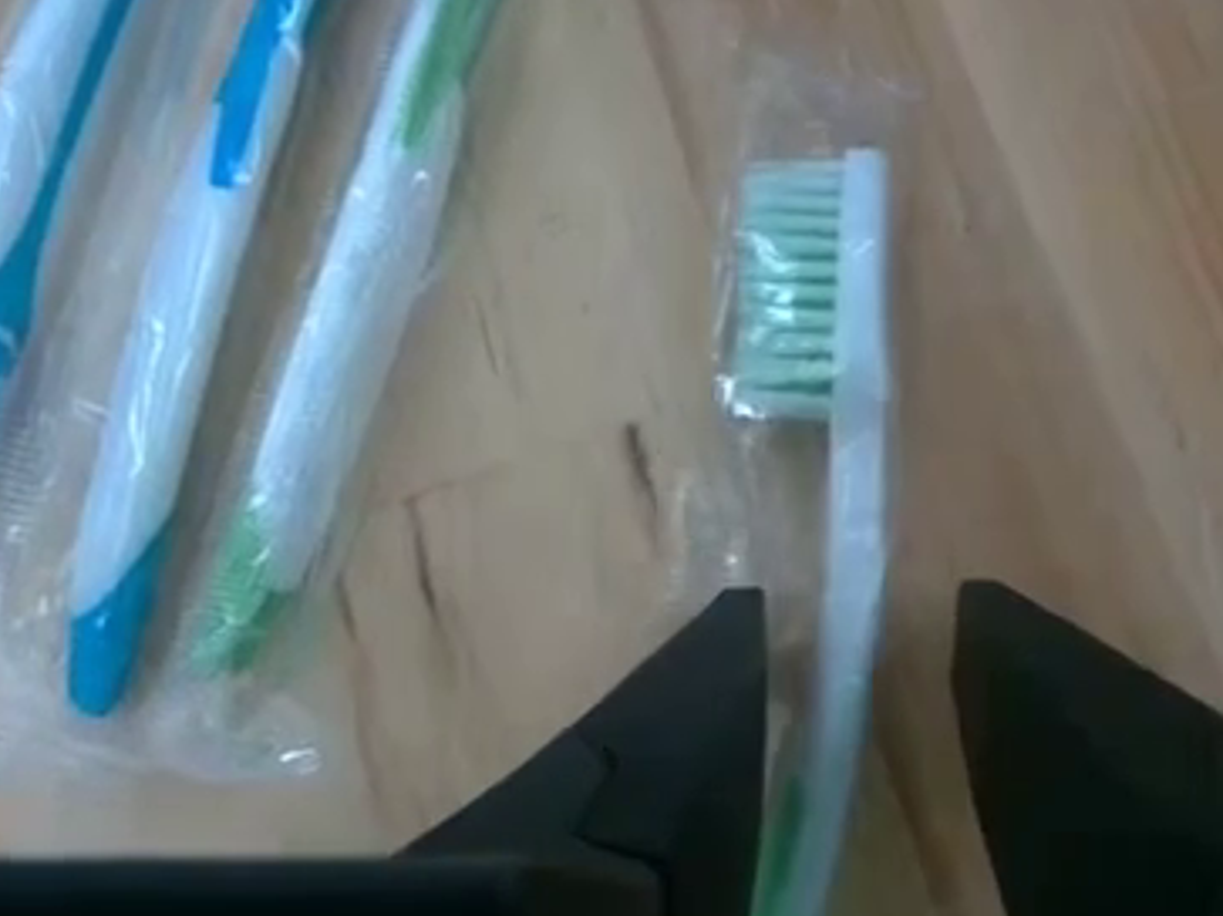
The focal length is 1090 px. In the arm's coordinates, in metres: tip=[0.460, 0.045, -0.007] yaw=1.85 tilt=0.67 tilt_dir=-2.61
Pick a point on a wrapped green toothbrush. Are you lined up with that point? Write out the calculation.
Wrapped green toothbrush: at (817, 399)
Going straight down, the gripper lands at: (873, 615)
Offset right in the picture ≈ -0.005 m
Offset up in the picture ≈ 0.022 m
Picture right, in the arm's axes = (cos(yaw), sin(yaw)) = (cos(1.85), sin(1.85)) = (-0.276, 0.961)
Picture up, in the arm's axes = (-sin(yaw), cos(yaw)) = (-0.961, -0.276)
Move = offset right · picture right + offset up · picture up = -0.005 · (-0.276, 0.961) + 0.022 · (-0.961, -0.276) = (-0.020, -0.011) m
New position = tip + move = (0.460, 0.045) + (-0.020, -0.011) = (0.440, 0.034) m
Distance to move = √((-0.020)² + (-0.011)²) = 0.023 m
Lined up (within 0.02 m)? 0.023 ≥ 0.02, so no
